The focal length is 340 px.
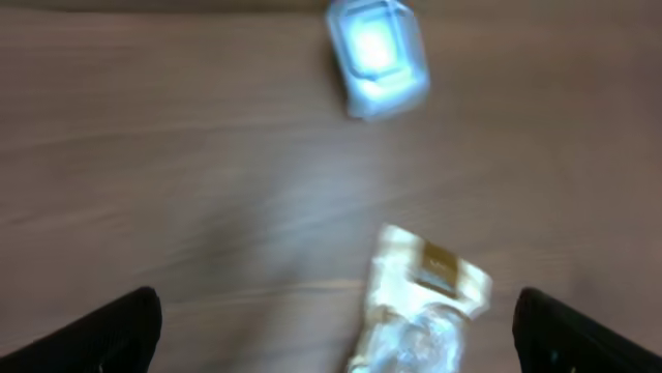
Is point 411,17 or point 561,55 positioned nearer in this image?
point 411,17

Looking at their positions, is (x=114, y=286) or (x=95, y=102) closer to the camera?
(x=114, y=286)

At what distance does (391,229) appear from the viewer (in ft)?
1.482

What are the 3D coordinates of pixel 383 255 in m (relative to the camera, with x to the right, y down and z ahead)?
(0.067, 0.089, 0.444)

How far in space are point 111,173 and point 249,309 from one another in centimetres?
23.4

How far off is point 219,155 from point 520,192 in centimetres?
43.1

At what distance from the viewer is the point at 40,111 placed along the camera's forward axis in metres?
0.401

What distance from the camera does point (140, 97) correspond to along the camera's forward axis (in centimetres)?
42.4

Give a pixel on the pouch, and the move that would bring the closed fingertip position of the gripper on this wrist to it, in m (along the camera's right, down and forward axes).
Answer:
(420, 310), offset (0.116, 0.126, 0.345)

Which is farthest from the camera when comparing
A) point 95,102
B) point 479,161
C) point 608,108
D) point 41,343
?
point 608,108

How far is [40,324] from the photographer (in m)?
0.365

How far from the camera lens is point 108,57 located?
42.5cm

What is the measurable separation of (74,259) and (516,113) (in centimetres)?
62.9

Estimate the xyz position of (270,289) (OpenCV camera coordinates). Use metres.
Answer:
(-0.076, 0.124, 0.413)

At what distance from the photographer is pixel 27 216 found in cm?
38.0

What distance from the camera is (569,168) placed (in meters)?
0.519

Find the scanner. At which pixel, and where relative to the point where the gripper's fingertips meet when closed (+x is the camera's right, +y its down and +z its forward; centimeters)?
[377,57], offset (5.5, -19.3, 31.4)

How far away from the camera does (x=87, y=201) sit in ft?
1.290

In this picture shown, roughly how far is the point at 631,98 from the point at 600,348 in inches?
27.67
